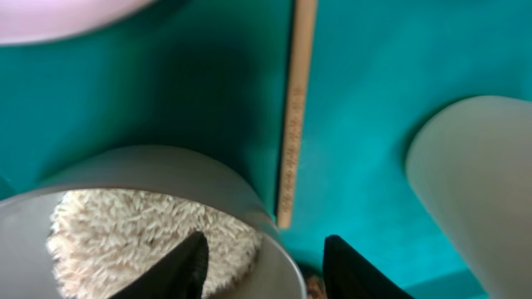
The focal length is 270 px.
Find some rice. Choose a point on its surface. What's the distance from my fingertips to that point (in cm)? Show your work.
Where the fingertips would meet: pixel (264, 245), depth ≈ 9.5 cm
Rice: pixel (119, 227), depth ≈ 12.1 cm
Forward = object depth - fingertip depth = 12.1 - 9.5 = 2.6 cm
Right of the fingertips ≈ -6.6 cm
Down from the fingertips ≈ 0.1 cm
Straight-line distance = √(forward² + right² + down²) = √(2.6² + (-6.6)² + 0.1²) = 7.1 cm
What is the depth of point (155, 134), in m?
0.112
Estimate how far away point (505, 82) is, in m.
0.118
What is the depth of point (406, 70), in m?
0.110
